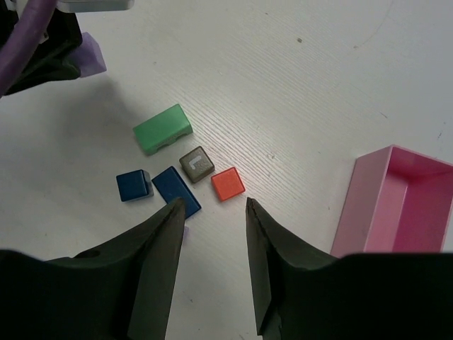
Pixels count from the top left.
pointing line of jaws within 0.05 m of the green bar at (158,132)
No.
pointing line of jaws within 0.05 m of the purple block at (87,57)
No.
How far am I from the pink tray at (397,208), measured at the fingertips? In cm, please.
28.3
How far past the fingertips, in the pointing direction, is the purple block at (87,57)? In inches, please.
6.6
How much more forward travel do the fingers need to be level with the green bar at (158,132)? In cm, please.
14.7
